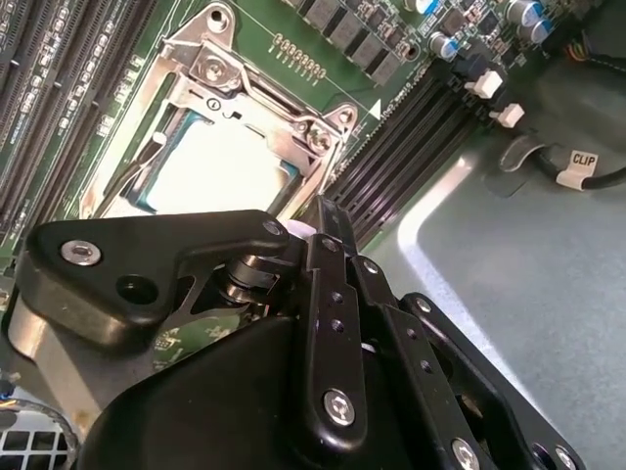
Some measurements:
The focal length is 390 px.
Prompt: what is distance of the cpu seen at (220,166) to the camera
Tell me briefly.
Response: That's 0.138 m.

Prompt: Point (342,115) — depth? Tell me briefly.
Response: 0.147 m.

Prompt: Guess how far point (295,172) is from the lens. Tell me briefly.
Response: It's about 0.149 m away.

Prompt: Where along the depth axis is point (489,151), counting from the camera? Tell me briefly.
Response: Roughly 0.173 m from the viewpoint.

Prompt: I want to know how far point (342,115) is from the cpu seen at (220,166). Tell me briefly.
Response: approx 0.050 m

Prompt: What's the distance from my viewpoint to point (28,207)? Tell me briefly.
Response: Looks like 0.132 m.

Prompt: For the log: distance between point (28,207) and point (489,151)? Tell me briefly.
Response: The distance is about 0.184 m.

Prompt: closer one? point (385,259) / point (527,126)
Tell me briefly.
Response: The nearer one is point (527,126).

